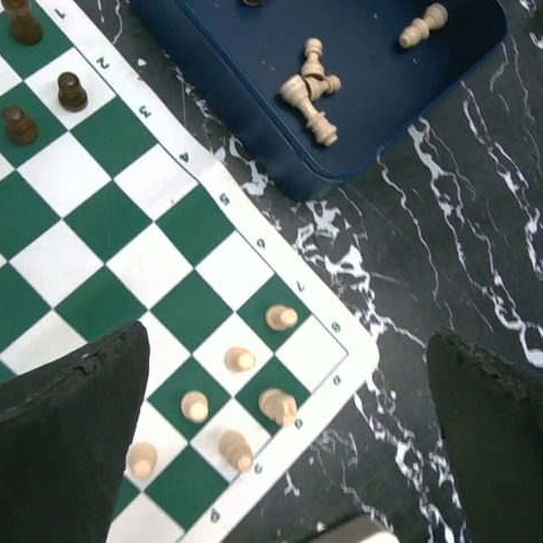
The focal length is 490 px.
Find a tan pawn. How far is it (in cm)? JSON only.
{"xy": [234, 447], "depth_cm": 29.2}
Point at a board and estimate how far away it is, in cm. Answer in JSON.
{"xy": [104, 231], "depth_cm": 28.6}
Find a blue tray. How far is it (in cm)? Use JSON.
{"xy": [234, 28], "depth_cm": 32.1}
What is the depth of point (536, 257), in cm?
38.8
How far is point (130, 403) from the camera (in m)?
0.13
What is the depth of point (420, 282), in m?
0.35
